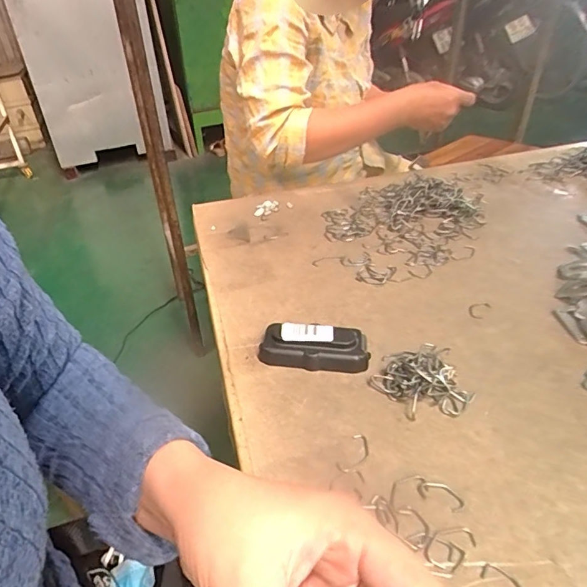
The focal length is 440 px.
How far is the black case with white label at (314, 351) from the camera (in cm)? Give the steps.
Opposite edges: (258, 348), (370, 354)
Physical size ≈ 11.6 cm
Size in the image = √((370 − 258)² + (354 − 348)²) = 112 px
Distance = focal length × physical size / size in the image = 440 × 11.6 / 112 = 45.6 cm
